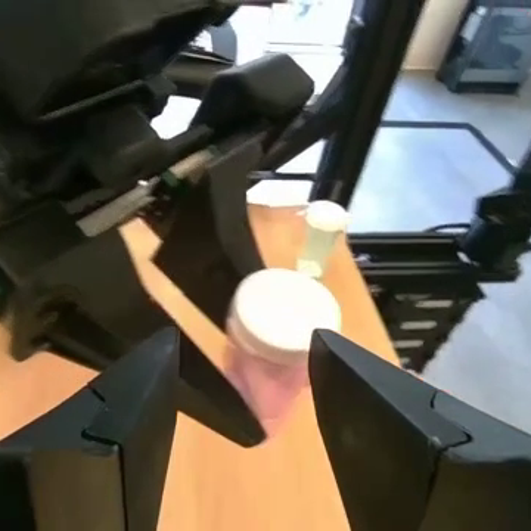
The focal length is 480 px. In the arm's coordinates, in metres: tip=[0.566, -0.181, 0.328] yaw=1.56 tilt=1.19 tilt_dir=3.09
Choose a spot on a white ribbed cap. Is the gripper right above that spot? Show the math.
White ribbed cap: pixel (285, 304)
Spot straight below the gripper: (226, 434)
Gap right in the picture ≈ 0.011 m
Gap up in the picture ≈ 0.017 m
Picture right, in the arm's axes = (cos(yaw), sin(yaw)) = (cos(1.56), sin(1.56)) = (0.011, 1.000)
Picture up, in the arm's axes = (-sin(yaw), cos(yaw)) = (-1.000, 0.011)
Move = gap right × picture right + gap up × picture up = 0.011 × (0.011, 1.000) + 0.017 × (-1.000, 0.011) = (-0.017, 0.011) m
New position = tip + move = (0.566, -0.181) + (-0.017, 0.011) = (0.549, -0.170) m
Distance to move = √((-0.017)² + 0.011²) = 0.02025 m
Lined up (within 0.02 m)? 0.02025 ≥ 0.02, so no
